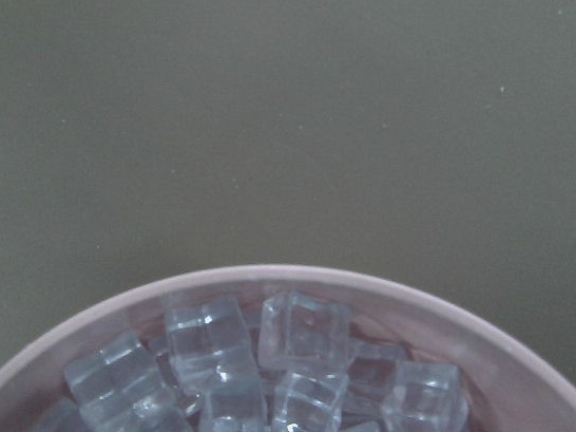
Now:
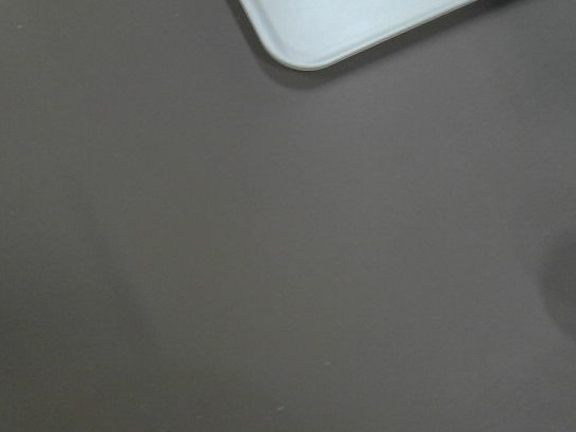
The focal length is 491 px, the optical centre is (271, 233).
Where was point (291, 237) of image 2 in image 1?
out of view
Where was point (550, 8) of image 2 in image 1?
out of view
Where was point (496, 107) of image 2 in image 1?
out of view
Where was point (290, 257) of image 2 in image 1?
out of view
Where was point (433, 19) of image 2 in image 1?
out of view
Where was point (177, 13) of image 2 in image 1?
out of view
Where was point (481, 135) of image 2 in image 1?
out of view
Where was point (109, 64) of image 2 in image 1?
out of view
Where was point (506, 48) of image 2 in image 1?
out of view
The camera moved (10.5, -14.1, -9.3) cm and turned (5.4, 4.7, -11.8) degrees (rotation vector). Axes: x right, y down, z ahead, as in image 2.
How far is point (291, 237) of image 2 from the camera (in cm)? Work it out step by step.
Match in image 1: out of view, so can't triangulate
Estimated depth ~ 33.0 cm
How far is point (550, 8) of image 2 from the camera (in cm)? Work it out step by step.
Match in image 1: out of view, so can't triangulate
Estimated depth ~ 35.9 cm
